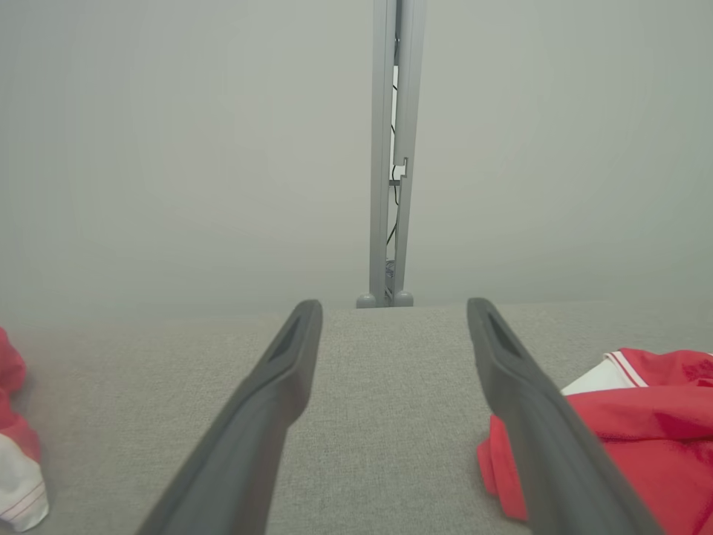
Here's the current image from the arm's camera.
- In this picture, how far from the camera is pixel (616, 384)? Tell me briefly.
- About 26.4 cm from the camera.
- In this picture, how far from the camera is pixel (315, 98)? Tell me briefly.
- About 56.5 cm from the camera.
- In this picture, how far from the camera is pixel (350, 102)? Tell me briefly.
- About 56.8 cm from the camera.
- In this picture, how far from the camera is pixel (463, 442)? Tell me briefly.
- About 23.2 cm from the camera.
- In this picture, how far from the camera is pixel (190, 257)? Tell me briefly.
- About 66.4 cm from the camera.
